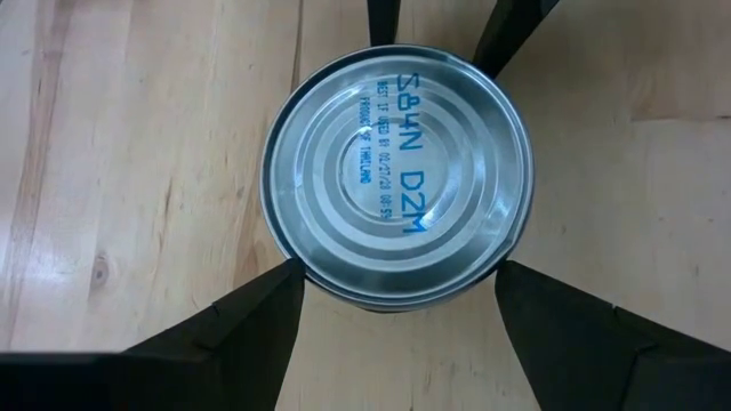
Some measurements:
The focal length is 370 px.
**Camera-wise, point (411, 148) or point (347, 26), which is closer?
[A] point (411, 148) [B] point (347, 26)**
A

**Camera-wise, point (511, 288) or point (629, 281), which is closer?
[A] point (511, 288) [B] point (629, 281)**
A

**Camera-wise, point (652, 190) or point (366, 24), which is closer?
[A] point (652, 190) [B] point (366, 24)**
A

